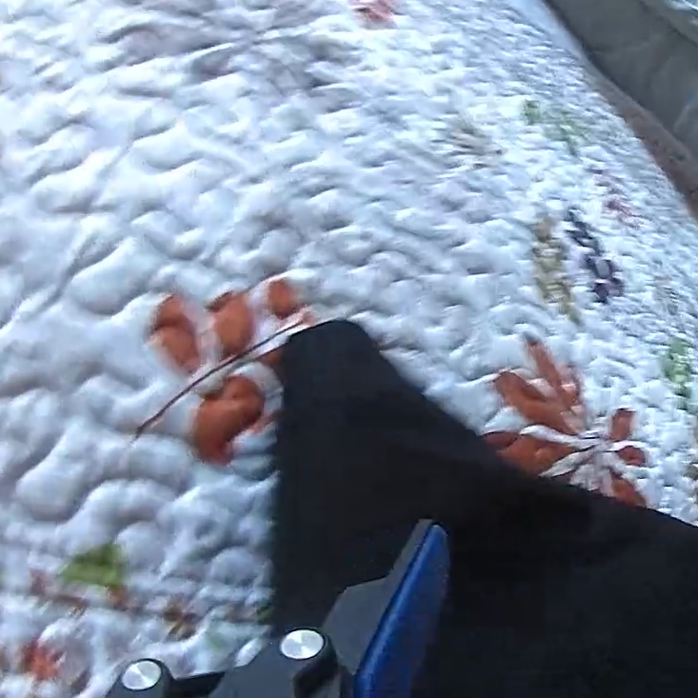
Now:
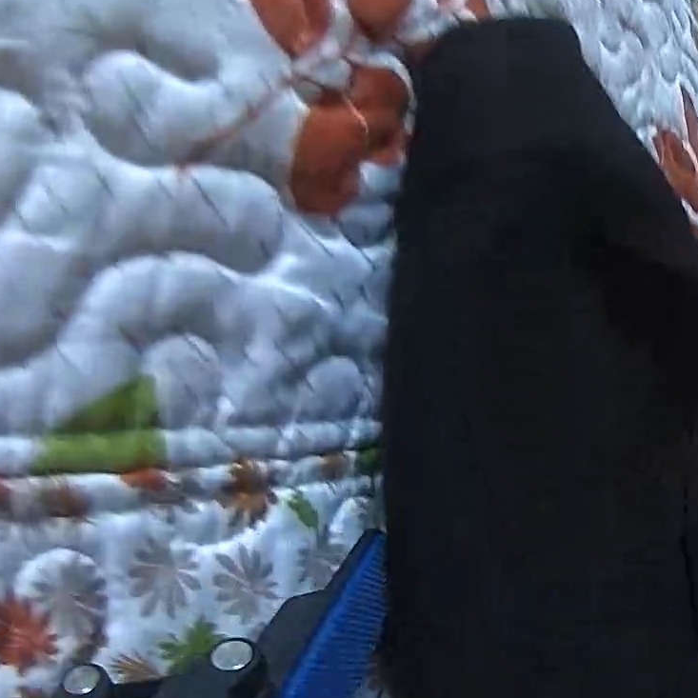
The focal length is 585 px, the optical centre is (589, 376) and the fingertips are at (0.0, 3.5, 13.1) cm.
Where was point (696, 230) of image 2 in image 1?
[561, 448]
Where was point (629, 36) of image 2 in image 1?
[454, 308]
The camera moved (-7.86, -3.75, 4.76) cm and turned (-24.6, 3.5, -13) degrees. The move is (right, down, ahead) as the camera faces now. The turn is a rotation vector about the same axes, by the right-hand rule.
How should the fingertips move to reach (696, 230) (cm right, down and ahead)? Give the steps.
In image 1: (561, 448)
Lens distortion: small
Without the rotation = (561, 448) rotated by (24.6, -3.5, 13) degrees = (536, 179)
Parallax in x = 536 - 696 = -160 px
Pixels from centre = 536 - 589 = -53 px
Depth = (focal length * move right - pixels from centre * move ahead) / parallax = (585 * (-7.86) - (-53) * 4.76) / (-160) = (-4598.1 - (-252.28)) / (-160) = -4345.82 / (-160) = 27.2 cm
Right of the camera ~ 5.1 cm
Down from the camera ~ -7.0 cm
Offset = (right, down, depth) - fingertips = (5.1, -7.0, 27.2) - (0.0, 3.5, 13.1) = (5.1, -10.5, 14.1) cm
Between the fingers? no
